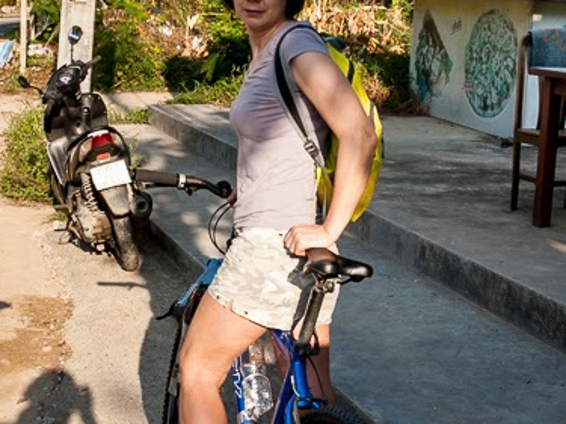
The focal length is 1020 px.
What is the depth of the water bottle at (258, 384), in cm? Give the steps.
Opposite edges: (259, 339), (256, 420)
Physical size: about 23.2 cm
Size in the image = sqrt((259 - 256)^2 + (420 - 339)^2) = 81 px
Depth = focal length * physical size / size in the image = 1020 * 23.2 / 81 = 292.1 cm
